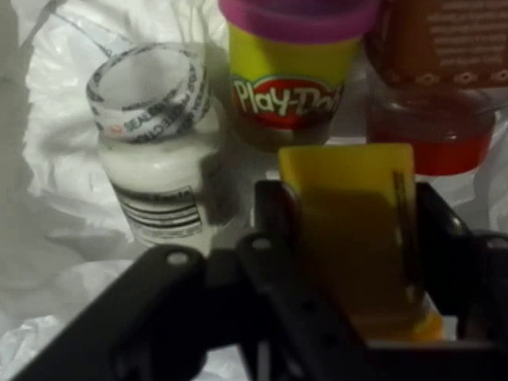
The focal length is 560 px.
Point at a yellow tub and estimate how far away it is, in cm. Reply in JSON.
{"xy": [355, 230], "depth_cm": 14.8}
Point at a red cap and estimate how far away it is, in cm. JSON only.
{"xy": [448, 155], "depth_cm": 19.5}
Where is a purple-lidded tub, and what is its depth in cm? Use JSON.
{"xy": [298, 5], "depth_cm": 16.8}
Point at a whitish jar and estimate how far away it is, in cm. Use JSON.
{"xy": [161, 168], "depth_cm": 17.7}
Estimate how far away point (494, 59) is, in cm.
17.3
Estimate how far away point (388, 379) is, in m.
0.08
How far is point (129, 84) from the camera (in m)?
0.18
